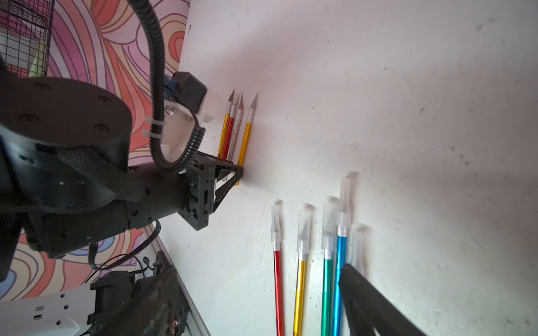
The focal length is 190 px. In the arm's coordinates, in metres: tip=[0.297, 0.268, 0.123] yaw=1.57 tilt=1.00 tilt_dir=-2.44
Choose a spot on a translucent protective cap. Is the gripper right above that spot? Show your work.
Translucent protective cap: at (305, 214)
Spot straight below the gripper: (344, 251)
Gap right in the image ≈ -0.038 m
Gap up in the image ≈ 0.030 m
Image right, in the arm's axes = (cos(yaw), sin(yaw)) = (cos(1.57), sin(1.57)) = (0.001, 1.000)
Image up, in the arm's axes = (-sin(yaw), cos(yaw)) = (-1.000, 0.001)
Move = gap right × image right + gap up × image up = -0.038 × (0.001, 1.000) + 0.030 × (-1.000, 0.001) = (-0.030, -0.038) m
New position = tip + move = (0.297, 0.268) + (-0.030, -0.038) = (0.267, 0.230) m
Distance to move = √((-0.030)² + (-0.038)²) = 0.048 m
Lined up (within 0.02 m)? 0.048 ≥ 0.02, so no
